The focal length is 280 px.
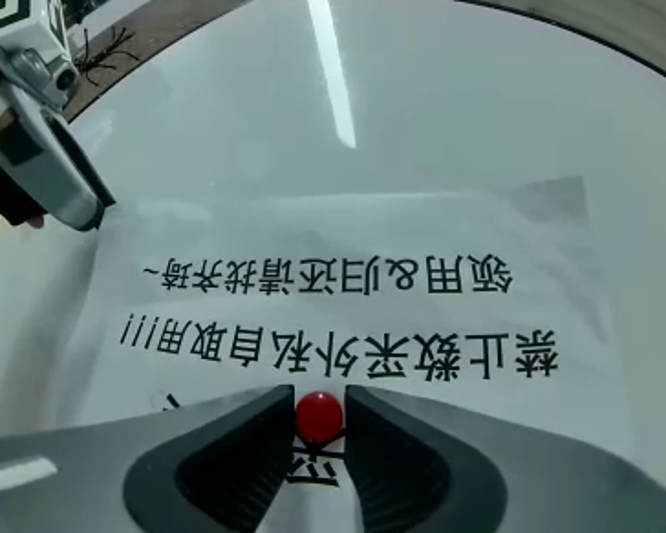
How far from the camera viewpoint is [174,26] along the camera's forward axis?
6.385ft

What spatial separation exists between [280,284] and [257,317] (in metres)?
0.02

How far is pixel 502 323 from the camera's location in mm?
109

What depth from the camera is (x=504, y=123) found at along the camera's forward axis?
0.534 ft

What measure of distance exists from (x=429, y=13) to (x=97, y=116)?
0.51 metres

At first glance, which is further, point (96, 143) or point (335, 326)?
point (96, 143)

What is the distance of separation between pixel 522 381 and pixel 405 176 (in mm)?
119

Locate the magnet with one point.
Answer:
(317, 414)

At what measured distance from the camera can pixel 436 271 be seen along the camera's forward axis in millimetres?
124

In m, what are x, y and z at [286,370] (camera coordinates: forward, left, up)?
(0.115, 0.020, -0.045)

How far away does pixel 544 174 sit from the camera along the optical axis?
5.44 inches

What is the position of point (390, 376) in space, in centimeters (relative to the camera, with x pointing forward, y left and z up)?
(10.8, -2.4, -4.5)

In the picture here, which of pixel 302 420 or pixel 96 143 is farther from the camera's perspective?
pixel 96 143

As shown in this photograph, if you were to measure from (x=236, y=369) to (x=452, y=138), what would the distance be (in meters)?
0.18

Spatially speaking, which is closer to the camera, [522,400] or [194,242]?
[522,400]

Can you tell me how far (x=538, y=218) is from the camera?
0.412ft

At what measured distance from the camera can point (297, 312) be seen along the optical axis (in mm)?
127

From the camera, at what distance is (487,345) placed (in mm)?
107
